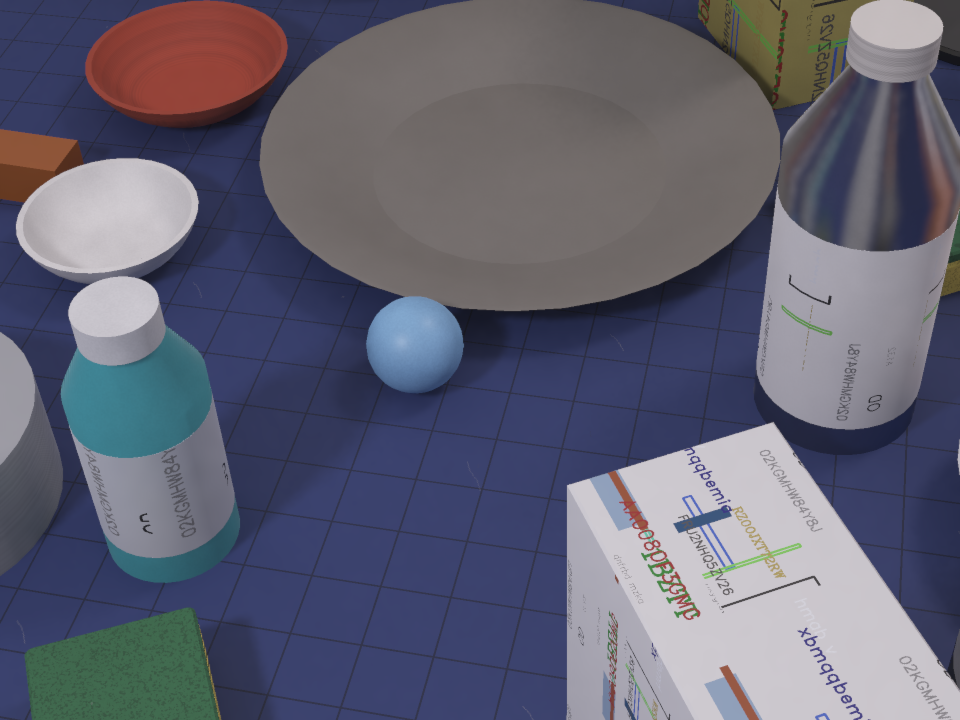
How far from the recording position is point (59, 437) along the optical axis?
0.648 m

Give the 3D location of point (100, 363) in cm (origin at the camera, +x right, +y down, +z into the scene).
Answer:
(-12.6, 0.1, 52.8)

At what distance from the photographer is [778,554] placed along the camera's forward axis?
39.2 cm

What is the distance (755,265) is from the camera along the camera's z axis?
2.323 feet

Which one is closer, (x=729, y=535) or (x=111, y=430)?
(x=729, y=535)

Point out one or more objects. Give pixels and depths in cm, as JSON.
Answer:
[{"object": "bottle", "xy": [147, 435], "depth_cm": 53.8}, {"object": "bowl", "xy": [187, 62], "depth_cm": 83.4}]

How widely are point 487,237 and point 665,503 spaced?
33.4 centimetres

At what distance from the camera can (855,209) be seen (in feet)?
1.776

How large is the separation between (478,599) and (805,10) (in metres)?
0.344

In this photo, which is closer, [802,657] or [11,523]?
[802,657]

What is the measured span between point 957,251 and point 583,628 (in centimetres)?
31.6

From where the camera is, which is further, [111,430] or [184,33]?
[184,33]

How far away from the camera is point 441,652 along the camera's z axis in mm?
566

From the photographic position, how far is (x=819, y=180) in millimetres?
546

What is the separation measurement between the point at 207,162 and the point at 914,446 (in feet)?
1.198

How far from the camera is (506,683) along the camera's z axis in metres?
0.555

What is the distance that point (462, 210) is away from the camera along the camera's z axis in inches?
29.02

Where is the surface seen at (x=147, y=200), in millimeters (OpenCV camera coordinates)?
(-156, -75, 743)
